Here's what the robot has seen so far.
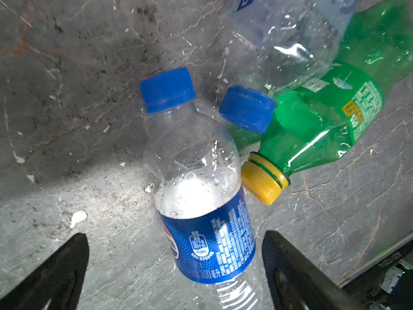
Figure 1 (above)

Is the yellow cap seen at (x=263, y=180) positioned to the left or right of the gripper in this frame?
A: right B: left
A
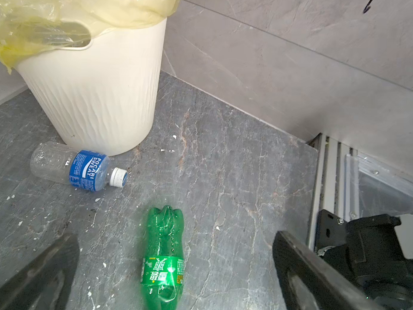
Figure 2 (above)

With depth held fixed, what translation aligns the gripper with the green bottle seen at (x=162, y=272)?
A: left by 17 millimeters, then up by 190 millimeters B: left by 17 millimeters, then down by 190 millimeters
B
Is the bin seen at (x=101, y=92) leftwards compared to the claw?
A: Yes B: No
A
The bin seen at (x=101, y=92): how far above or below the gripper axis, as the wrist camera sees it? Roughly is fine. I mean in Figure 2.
Up by 5 millimeters
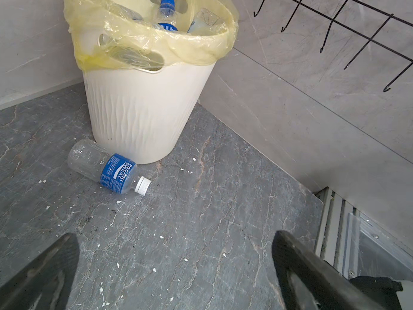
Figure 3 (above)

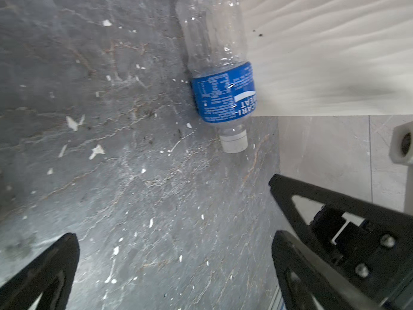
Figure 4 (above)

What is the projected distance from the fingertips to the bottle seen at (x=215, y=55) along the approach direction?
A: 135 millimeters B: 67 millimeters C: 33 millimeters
A
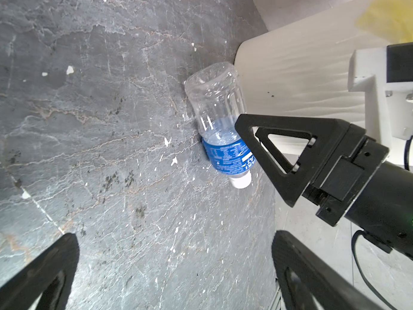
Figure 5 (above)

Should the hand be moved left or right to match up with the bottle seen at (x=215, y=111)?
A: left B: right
B
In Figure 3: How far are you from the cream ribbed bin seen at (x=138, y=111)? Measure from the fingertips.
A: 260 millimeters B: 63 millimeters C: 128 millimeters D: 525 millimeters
A
